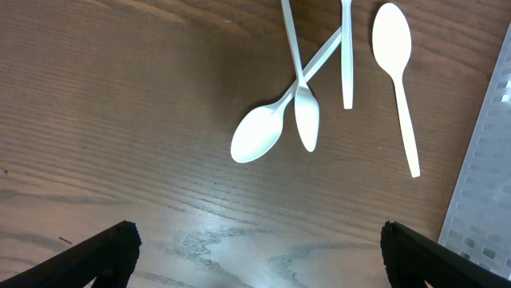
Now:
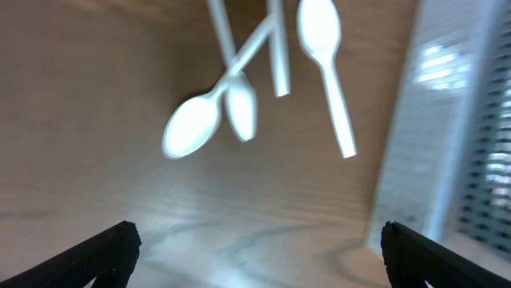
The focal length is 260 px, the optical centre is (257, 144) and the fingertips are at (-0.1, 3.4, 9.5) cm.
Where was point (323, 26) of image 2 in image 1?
[397, 39]
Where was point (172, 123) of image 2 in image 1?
[237, 131]
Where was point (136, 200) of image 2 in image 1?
[197, 200]
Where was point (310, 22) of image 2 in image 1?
[383, 35]
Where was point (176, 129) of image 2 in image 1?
[241, 136]
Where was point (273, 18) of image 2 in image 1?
[342, 32]
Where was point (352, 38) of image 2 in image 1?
[429, 52]
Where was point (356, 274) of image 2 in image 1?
out of view
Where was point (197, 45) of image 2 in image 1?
[267, 56]
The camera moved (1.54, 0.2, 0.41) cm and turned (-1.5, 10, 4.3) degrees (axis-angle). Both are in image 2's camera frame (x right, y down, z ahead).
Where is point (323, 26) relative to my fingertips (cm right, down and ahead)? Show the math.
Match in image 1: (397, 39)
Lens distortion: small, but the parallax is too slight for a reliable depth
Depth ≈ 25.3 cm
Right of the camera = (x - centre x) · depth / focal length = (323 - 257) · 25.3 / 260 = 6.4 cm
Down from the camera = (y - centre y) · depth / focal length = (26 - 144) · 25.3 / 260 = -11.5 cm
From the fingertips = (right, down, depth) - fingertips = (6.4, -11.5, 25.3) - (-0.1, 3.4, 9.5) = (6.5, -14.9, 15.8) cm
If I closed now, would that point be between the fingertips? no
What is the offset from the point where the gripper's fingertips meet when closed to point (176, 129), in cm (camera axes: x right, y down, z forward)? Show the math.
Match in image 1: (241, 136)
Lens distortion: small
Corrected for the turn = (241, 136) rotated by (1.5, -10, -4.3) degrees = (194, 132)
Disparity in x = 194 - 176 = 18 px
Pixels from centre = 194 - 257 = -63 px
Depth = (focal length · move right - pixels from centre · move ahead) / disparity = (260 · 1.54 - (-63) · 0.41) / 18 = (400.4 - (-25.83)) / 18 = 426.23 / 18 = 23.7 cm
Right of the camera = (x - centre x) · depth / focal length = (176 - 257) · 23.7 / 260 = -7.4 cm
Down from the camera = (y - centre y) · depth / focal length = (129 - 144) · 23.7 / 260 = -1.4 cm
From the fingertips = (right, down, depth) - fingertips = (-7.4, -1.4, 23.7) - (-0.1, 3.4, 9.5) = (-7.3, -4.8, 14.2) cm
If I closed now, would that point be between the fingertips? no
